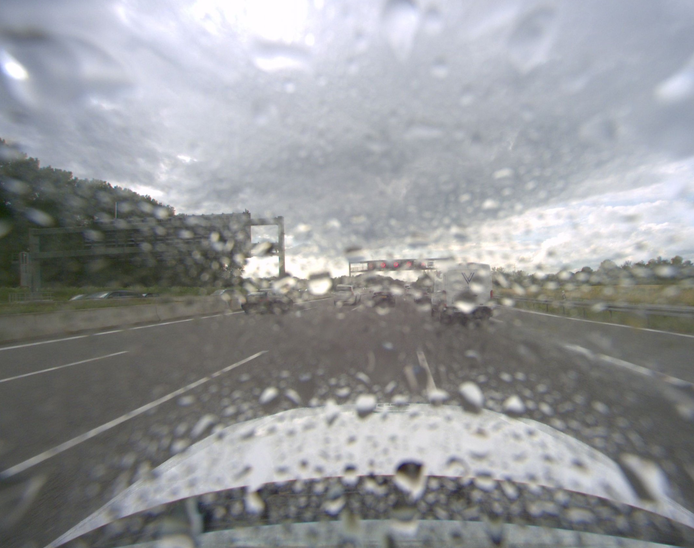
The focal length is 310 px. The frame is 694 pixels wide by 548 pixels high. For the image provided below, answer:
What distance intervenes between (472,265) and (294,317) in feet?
31.8

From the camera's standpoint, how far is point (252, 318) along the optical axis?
1689 centimetres

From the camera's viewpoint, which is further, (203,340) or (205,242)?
(205,242)

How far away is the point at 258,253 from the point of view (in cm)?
3939

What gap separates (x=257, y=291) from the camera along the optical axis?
1746 cm

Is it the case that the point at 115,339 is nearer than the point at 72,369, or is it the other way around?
the point at 72,369

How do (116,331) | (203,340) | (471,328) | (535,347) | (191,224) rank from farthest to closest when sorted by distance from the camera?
(191,224), (116,331), (471,328), (203,340), (535,347)

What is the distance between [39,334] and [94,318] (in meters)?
1.97

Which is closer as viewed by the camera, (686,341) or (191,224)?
(686,341)

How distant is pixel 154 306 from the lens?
1612cm

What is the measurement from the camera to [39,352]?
8746 millimetres

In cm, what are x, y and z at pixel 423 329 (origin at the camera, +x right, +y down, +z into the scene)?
(275, 197, 1090)

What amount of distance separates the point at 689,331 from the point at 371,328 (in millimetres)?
10806

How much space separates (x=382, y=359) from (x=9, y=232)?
108 m

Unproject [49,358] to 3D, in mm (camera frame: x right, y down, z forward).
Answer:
(-6650, 1893, 7813)

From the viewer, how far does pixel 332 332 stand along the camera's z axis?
1073 cm

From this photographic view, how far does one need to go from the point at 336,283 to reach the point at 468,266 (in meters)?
15.6

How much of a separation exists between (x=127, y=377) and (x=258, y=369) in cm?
214

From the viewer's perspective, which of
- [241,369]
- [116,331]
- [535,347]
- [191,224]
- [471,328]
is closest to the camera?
[241,369]

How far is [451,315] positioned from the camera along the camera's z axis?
11061mm

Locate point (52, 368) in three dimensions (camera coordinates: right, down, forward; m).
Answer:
(-5.81, 1.87, 6.89)

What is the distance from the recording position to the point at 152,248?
1605 inches

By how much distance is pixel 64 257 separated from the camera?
42908mm
